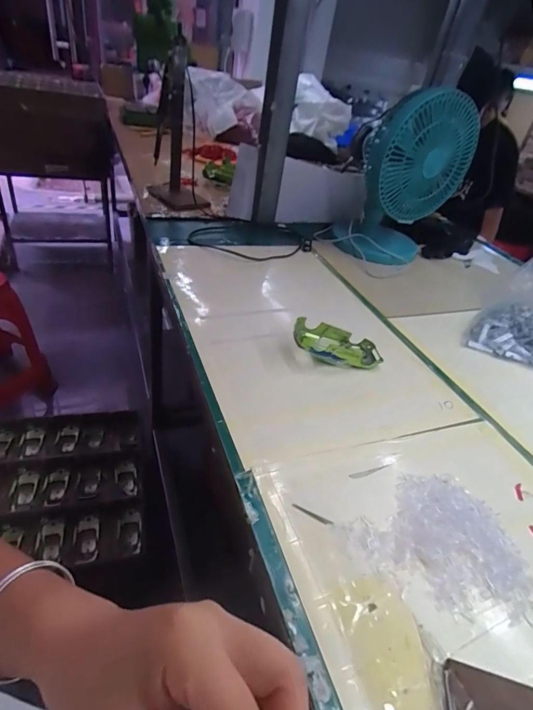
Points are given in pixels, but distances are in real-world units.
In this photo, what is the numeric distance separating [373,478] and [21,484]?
0.93 m

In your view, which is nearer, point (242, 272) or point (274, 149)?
point (242, 272)

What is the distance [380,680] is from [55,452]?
1.03 meters

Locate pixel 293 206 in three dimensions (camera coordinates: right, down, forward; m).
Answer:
(0.063, -0.340, 0.936)

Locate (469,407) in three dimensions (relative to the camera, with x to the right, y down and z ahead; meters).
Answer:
(0.266, 0.068, 0.534)

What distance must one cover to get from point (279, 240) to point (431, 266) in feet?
1.12

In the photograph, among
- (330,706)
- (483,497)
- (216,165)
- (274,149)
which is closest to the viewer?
(330,706)

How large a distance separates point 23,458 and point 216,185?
87.5 cm

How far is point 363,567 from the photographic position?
0.34m

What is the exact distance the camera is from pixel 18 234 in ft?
6.62

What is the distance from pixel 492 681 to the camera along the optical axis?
285 millimetres

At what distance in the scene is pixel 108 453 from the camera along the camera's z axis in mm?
1083

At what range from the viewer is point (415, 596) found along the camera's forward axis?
0.33 metres

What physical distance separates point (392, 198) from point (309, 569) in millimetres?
712

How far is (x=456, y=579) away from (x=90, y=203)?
2.81 m

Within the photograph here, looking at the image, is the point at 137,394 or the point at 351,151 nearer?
the point at 351,151

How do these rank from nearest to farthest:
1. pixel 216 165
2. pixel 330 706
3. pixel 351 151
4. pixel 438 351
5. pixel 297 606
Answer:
pixel 330 706
pixel 297 606
pixel 438 351
pixel 216 165
pixel 351 151

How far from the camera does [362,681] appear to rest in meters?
0.28

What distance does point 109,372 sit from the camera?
171.6cm

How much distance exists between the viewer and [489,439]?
491mm

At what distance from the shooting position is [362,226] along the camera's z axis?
904 millimetres

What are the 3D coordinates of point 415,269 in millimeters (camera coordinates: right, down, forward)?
(313, -180, 858)

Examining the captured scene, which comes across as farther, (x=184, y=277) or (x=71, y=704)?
(x=184, y=277)
